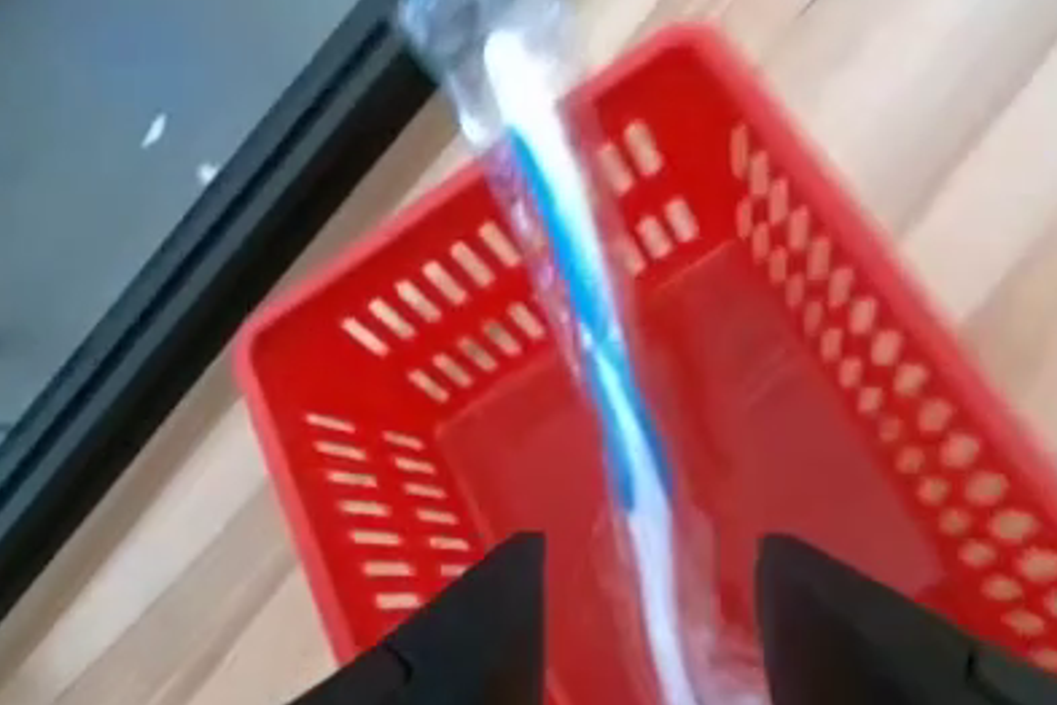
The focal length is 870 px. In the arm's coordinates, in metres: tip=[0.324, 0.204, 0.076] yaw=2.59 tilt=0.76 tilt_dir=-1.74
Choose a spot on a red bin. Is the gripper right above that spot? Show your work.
Red bin: pixel (840, 448)
Going straight down, the gripper lands at: (736, 631)
Gap right in the image ≈ 0.021 m
Gap up in the image ≈ 0.040 m
Image right, in the arm's axes = (cos(yaw), sin(yaw)) = (cos(2.59), sin(2.59)) = (-0.852, 0.524)
Image up, in the arm's axes = (-sin(yaw), cos(yaw)) = (-0.524, -0.852)
Move = gap right × image right + gap up × image up = 0.021 × (-0.852, 0.524) + 0.040 × (-0.524, -0.852) = (-0.039, -0.023) m
Goal = tip + move = (0.324, 0.204) + (-0.039, -0.023) = (0.285, 0.181) m
Distance to move = √((-0.039)² + (-0.023)²) = 0.045 m
Lined up (within 0.02 m)? 0.045 ≥ 0.02, so no
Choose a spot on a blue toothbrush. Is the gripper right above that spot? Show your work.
Blue toothbrush: pixel (611, 404)
Going straight down, the gripper lands at: (736, 631)
Gap right in the image ≈ -0.015 m
Gap up in the image ≈ 0.038 m
Image right, in the arm's axes = (cos(yaw), sin(yaw)) = (cos(2.59), sin(2.59)) = (-0.852, 0.524)
Image up, in the arm's axes = (-sin(yaw), cos(yaw)) = (-0.524, -0.852)
Move = gap right × image right + gap up × image up = -0.015 × (-0.852, 0.524) + 0.038 × (-0.524, -0.852) = (-0.007, -0.040) m
Goal = tip + move = (0.324, 0.204) + (-0.007, -0.040) = (0.317, 0.164) m
Distance to move = √((-0.007)² + (-0.040)²) = 0.041 m
Lined up (within 0.02 m)? 0.041 ≥ 0.02, so no
